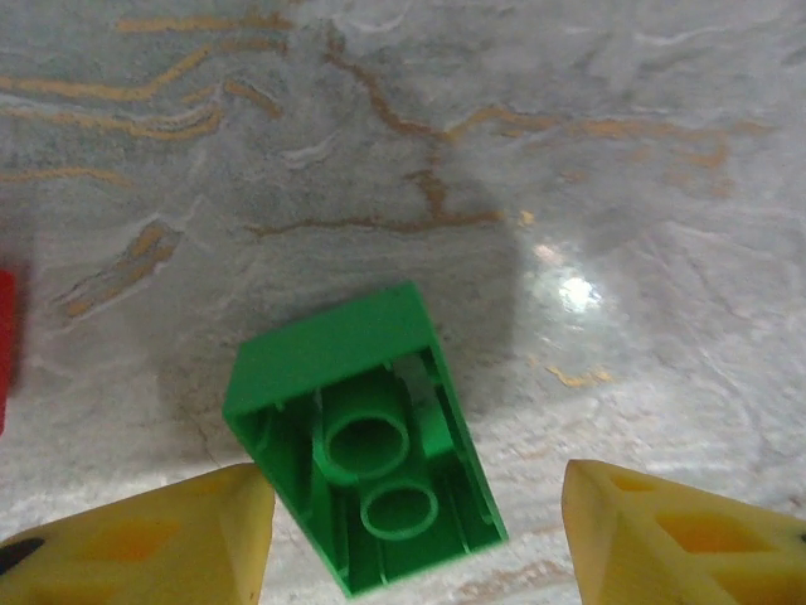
The green lego at [365, 434]: lateral and vertical shift needed to align the TCP, in centimetres? Leave out the unit. Use signs: + is right and up.
[-0.8, +1.7]
